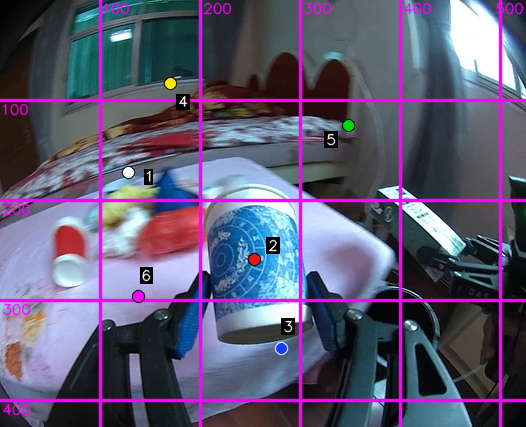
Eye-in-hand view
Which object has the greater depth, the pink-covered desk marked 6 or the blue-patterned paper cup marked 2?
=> the pink-covered desk
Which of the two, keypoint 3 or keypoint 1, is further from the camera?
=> Keypoint 1 is the more distant one.
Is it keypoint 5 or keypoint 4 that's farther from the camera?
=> The farther one is keypoint 4.
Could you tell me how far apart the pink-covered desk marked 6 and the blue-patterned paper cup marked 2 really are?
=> Around 7.0 inches, point to point.
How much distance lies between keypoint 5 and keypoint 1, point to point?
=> That's roughly 41.8 inches.
